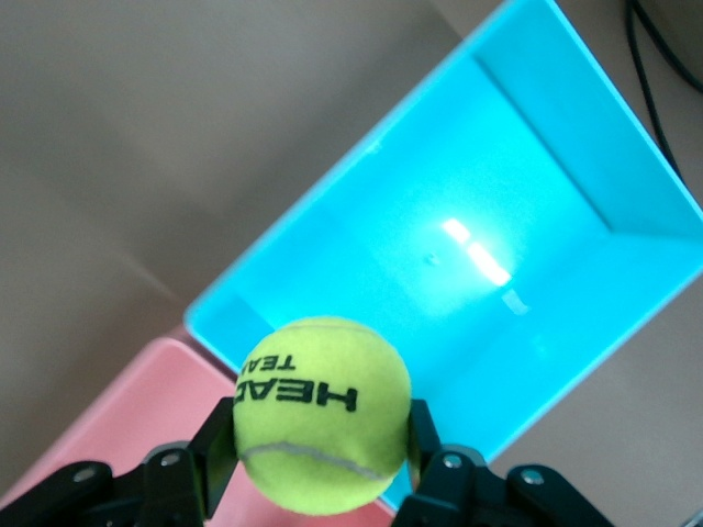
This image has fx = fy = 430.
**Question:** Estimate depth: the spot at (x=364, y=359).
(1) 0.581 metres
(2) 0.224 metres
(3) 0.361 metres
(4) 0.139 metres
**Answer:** 4

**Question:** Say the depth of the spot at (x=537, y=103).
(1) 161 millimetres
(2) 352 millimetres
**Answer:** 2

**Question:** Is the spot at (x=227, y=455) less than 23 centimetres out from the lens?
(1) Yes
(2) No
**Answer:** 1

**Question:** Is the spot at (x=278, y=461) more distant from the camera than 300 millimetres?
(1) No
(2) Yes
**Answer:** 1

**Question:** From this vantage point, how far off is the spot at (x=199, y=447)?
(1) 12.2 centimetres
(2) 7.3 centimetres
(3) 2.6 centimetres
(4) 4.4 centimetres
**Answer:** 1

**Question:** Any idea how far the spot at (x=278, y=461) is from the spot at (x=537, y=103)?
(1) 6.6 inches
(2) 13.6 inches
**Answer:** 2

